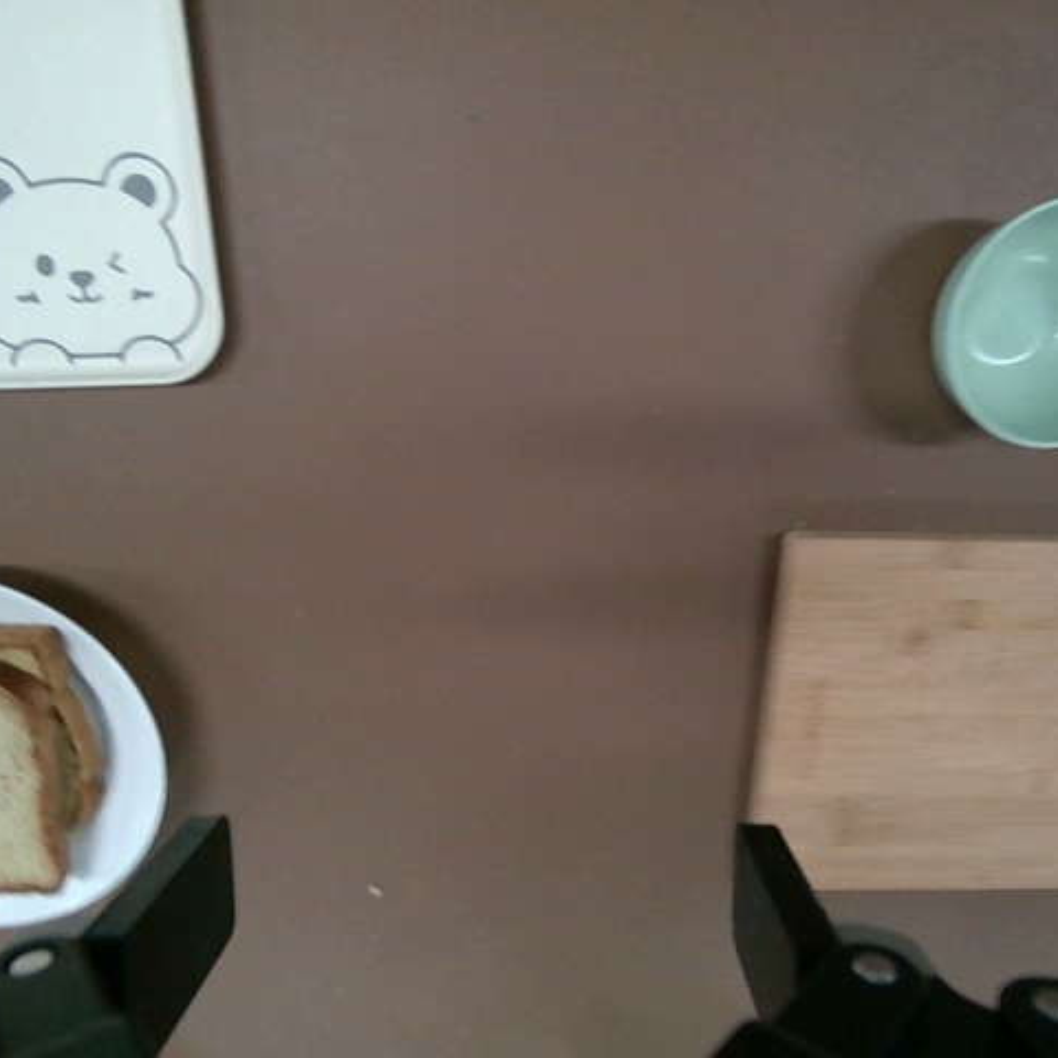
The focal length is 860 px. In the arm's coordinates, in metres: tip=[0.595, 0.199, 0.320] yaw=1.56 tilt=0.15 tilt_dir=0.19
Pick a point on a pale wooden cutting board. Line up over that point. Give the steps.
Pale wooden cutting board: at (940, 706)
Spot straight below the gripper: (503, 487)
Error right in the picture ≈ 0.260 m
Error up in the picture ≈ -0.138 m
Picture right, in the arm's axes = (cos(yaw), sin(yaw)) = (cos(1.56), sin(1.56)) = (0.011, 1.000)
Picture up, in the arm's axes = (-sin(yaw), cos(yaw)) = (-1.000, 0.011)
Move = error right × picture right + error up × picture up = 0.260 × (0.011, 1.000) + (-0.138) × (-1.000, 0.011) = (0.141, 0.258) m
New position = tip + move = (0.595, 0.199) + (0.141, 0.258) = (0.736, 0.457) m
Length of the move = √(0.141² + 0.258²) = 0.294 m
Already lined up (within 0.02 m)? 0.294 ≥ 0.02, so no
